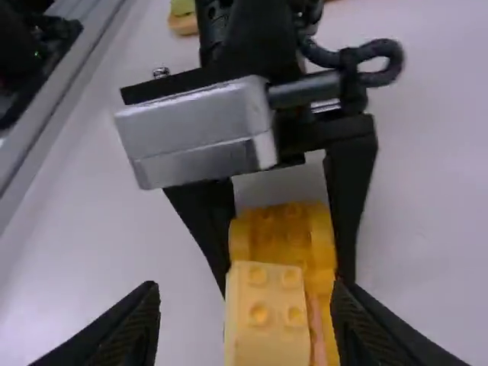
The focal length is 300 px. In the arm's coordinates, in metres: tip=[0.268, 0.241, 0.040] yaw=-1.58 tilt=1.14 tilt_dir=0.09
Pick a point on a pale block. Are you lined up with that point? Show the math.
Pale block: at (267, 313)
Going straight down, the gripper lands at: (265, 323)
Error right in the picture ≈ 0.001 m
Error up in the picture ≈ 0.005 m
Picture right, in the arm's axes = (cos(yaw), sin(yaw)) = (cos(-1.58), sin(-1.58)) = (-0.009, -1.000)
Picture up, in the arm's axes = (-sin(yaw), cos(yaw)) = (1.000, -0.009)
Move = error right * picture right + error up * picture up = 0.001 * (-0.009, -1.000) + 0.005 * (1.000, -0.009) = (0.005, -0.001) m
Target = tip + move = (0.268, 0.241) + (0.005, -0.001) = (0.273, 0.240) m
Length of the move = sqrt(0.005^2 + (-0.001)^2) = 0.005 m
Lined up (within 0.02 m)? 0.005 < 0.02, so yes
